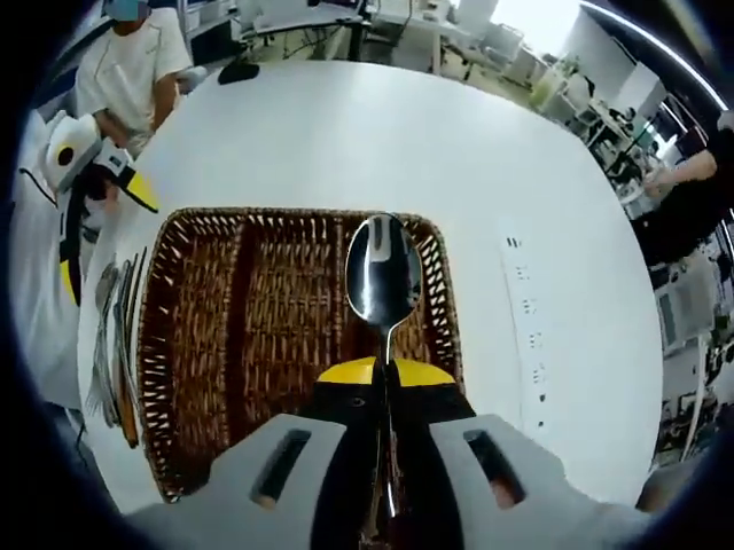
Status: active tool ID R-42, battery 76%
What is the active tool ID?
R-42
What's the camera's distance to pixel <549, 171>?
39.5 centimeters
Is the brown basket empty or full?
Empty
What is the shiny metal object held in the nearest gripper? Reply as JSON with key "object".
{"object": "spoon"}
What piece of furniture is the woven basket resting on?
A white table
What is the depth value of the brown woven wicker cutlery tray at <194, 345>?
16.0 centimeters
